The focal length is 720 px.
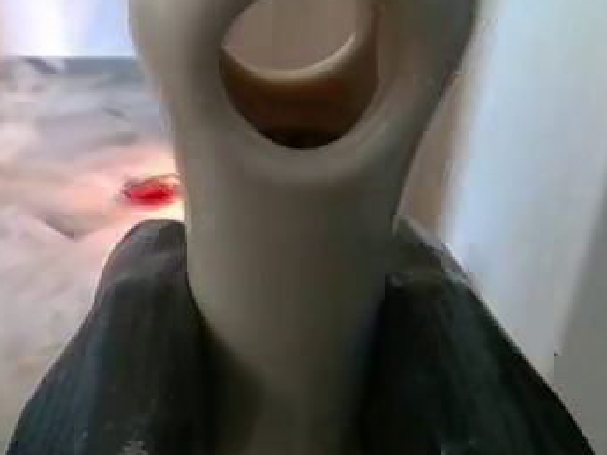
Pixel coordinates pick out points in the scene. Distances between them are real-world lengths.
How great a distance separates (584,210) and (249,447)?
86.5 cm

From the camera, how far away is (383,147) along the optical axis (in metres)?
0.07

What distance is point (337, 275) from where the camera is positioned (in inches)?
2.65

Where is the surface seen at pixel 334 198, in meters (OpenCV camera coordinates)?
(0.003, -0.003, 0.064)

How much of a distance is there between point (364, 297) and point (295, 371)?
0.01m

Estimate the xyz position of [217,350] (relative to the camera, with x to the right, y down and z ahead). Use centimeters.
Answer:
(-0.9, 1.2, 7.2)

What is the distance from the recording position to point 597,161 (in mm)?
862

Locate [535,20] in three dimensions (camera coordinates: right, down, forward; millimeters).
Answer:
(300, -272, 974)

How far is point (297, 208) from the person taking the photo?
0.06 meters

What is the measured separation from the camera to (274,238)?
0.06m

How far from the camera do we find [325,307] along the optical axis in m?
0.07

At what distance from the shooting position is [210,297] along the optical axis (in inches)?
2.76

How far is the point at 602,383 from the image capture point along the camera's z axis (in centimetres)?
92.5

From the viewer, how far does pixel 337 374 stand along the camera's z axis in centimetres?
7.7
